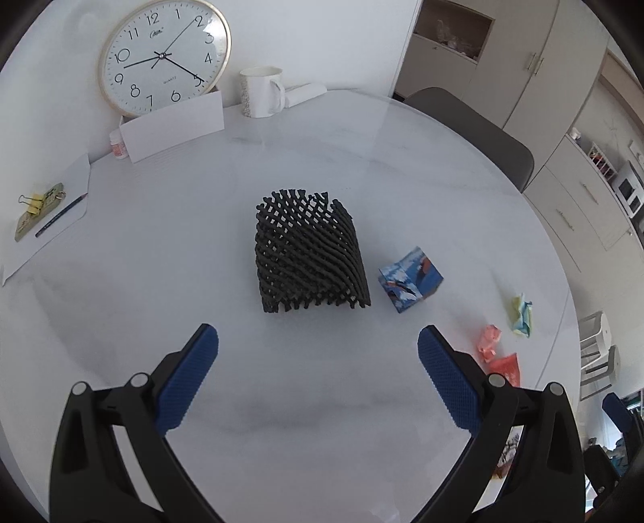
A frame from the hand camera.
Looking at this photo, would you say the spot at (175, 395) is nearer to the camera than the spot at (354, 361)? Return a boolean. True
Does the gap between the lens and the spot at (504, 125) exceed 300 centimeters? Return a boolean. False
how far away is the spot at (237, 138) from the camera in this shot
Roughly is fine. ~39 centimeters
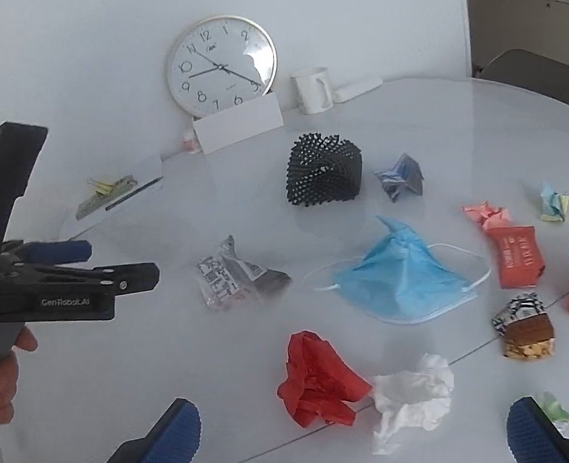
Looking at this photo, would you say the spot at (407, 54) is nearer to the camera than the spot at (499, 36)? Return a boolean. True
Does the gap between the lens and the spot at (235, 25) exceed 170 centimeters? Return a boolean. False
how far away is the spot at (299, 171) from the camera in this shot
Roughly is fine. ~52 centimeters
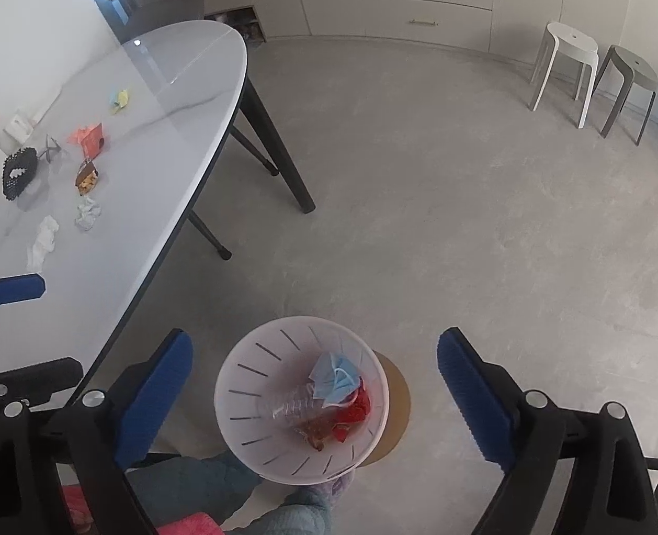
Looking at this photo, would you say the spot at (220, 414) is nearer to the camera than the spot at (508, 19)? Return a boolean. True
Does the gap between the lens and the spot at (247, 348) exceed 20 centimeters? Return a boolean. True
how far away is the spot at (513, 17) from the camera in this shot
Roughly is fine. ~113 centimeters
